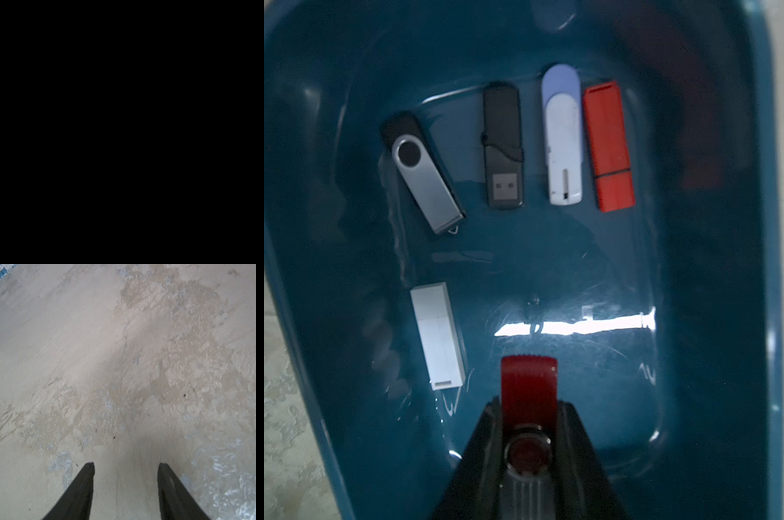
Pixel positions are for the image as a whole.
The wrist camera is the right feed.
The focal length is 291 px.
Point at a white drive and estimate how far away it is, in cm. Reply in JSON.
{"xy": [439, 335], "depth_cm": 15.9}
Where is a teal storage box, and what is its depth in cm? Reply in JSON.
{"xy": [719, 270], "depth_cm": 11.1}
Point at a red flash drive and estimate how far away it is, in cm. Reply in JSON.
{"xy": [529, 383], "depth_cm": 8.0}
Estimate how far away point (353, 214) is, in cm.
13.2
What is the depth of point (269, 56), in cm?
8.7
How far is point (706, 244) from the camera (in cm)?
11.5
